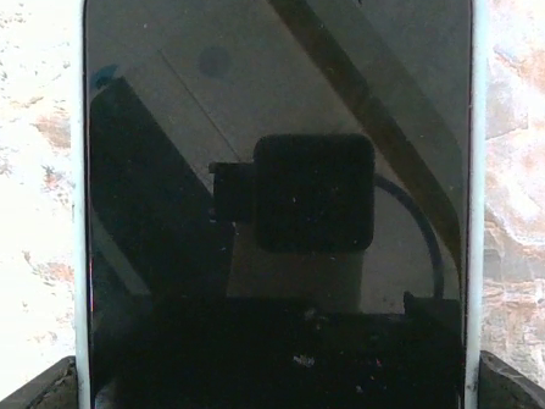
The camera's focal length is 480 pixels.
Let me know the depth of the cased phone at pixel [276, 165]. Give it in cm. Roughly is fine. 9
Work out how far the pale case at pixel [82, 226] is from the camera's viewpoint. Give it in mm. 88
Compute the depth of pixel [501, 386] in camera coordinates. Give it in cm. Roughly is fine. 8
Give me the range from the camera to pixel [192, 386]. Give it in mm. 87
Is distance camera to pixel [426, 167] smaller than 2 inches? No
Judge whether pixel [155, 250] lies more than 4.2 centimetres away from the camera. Yes
